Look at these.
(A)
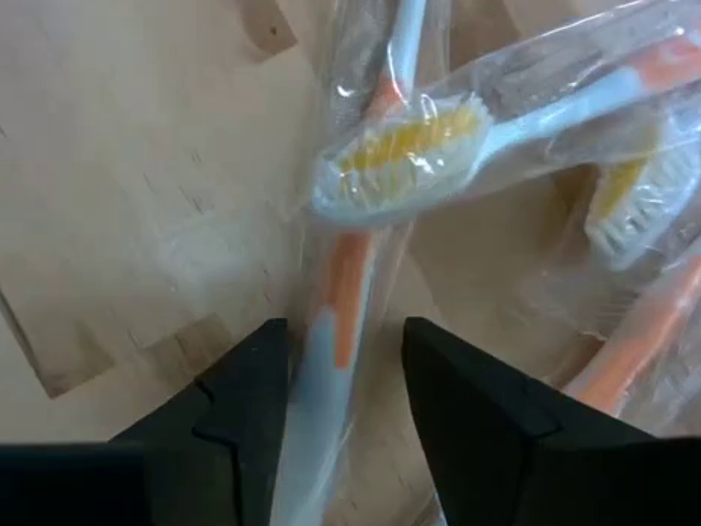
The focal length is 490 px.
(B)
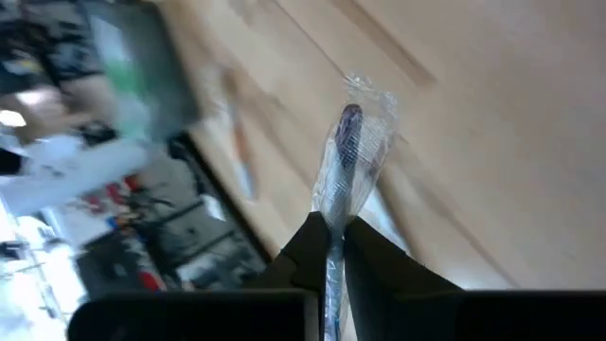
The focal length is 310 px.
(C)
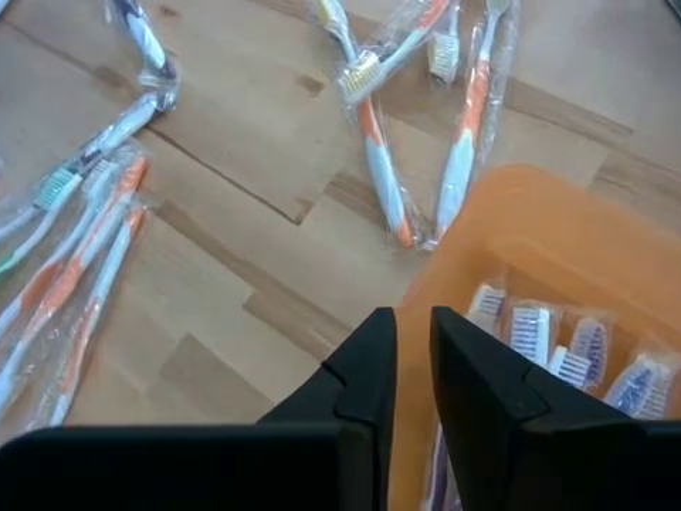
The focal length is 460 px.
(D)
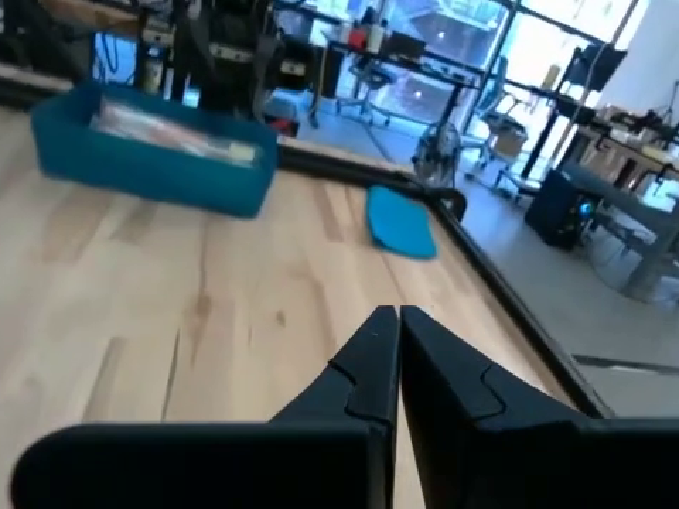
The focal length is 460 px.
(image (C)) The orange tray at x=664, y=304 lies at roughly 208 millimeters from the camera.
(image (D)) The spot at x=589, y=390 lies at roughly 427 millimeters from the camera.
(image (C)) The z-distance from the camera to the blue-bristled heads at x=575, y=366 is 186 millimeters.
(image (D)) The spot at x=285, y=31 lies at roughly 517 millimeters from the camera.
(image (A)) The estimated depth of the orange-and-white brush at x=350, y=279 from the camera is 100 millimeters.
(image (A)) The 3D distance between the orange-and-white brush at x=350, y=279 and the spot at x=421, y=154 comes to 31 millimeters.
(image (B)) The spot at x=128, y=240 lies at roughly 2858 millimeters from the camera.
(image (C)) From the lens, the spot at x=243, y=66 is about 323 millimeters away.
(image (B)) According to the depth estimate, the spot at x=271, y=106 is 301 millimeters from the camera.
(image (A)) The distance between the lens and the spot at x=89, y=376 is 106 millimeters.
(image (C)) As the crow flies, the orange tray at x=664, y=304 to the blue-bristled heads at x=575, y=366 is 65 millimeters.
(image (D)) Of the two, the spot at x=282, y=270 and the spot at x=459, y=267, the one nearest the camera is the spot at x=282, y=270.
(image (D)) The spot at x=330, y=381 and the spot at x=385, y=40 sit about 3632 millimeters from each other.
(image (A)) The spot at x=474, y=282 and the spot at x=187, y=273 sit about 63 millimeters from each other.
